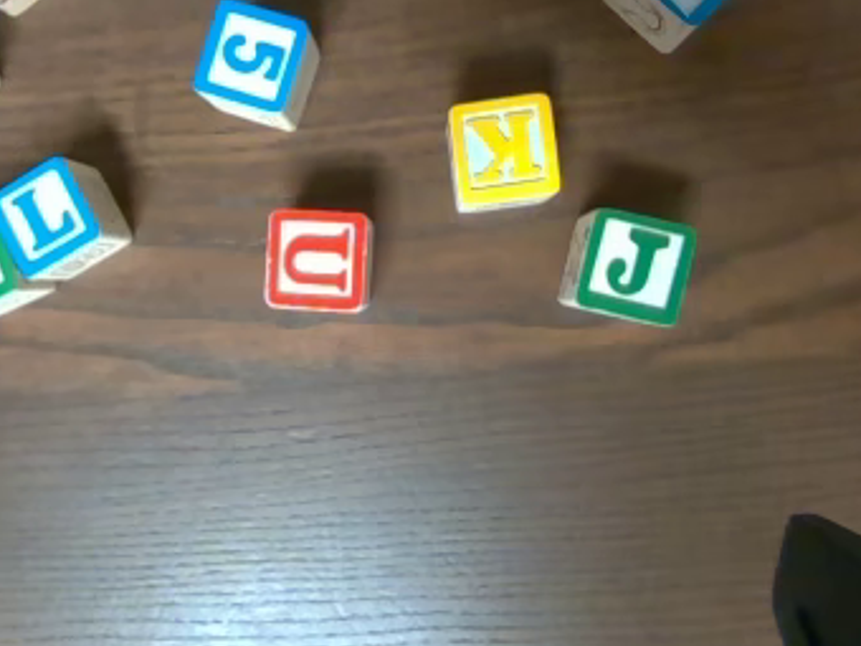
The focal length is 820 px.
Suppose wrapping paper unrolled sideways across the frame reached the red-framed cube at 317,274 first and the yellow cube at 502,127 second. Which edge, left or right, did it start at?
left

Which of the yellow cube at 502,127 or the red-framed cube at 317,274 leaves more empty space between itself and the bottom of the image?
the yellow cube

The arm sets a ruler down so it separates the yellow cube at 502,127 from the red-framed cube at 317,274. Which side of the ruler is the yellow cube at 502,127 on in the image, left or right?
right

